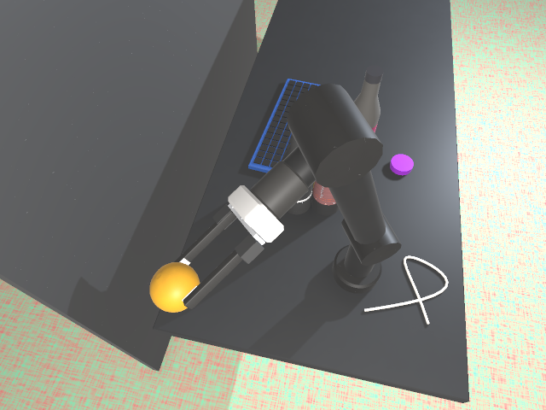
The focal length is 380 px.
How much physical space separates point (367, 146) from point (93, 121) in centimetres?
52.5

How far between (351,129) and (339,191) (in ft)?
0.339

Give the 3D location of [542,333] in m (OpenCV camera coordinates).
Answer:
(0.869, 0.415, 1.227)

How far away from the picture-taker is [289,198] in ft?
1.606

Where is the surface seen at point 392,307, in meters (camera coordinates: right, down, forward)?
(0.211, 0.180, 0.672)

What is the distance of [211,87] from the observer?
121.0 centimetres

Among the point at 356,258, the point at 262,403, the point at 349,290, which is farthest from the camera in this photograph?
the point at 262,403

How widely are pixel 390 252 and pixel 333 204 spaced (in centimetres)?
19.5

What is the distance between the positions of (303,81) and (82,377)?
1.106 metres

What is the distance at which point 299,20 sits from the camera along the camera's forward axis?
1.148 m

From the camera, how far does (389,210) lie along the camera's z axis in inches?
30.82

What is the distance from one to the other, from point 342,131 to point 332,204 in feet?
1.436

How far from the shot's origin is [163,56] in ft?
2.842

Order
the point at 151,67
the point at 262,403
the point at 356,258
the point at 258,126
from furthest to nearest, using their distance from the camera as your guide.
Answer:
the point at 262,403 > the point at 258,126 > the point at 151,67 > the point at 356,258

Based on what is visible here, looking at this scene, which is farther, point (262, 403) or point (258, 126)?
point (262, 403)

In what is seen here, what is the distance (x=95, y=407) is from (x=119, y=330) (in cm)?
44.0

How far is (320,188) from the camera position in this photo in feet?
2.330

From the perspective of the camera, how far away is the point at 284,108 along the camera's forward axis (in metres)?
0.927

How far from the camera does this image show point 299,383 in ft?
3.813

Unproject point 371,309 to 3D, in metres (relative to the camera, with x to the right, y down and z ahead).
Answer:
(0.174, 0.184, 0.670)

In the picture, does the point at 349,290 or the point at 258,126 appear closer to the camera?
the point at 349,290

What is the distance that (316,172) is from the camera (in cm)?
32.9

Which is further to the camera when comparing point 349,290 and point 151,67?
point 151,67
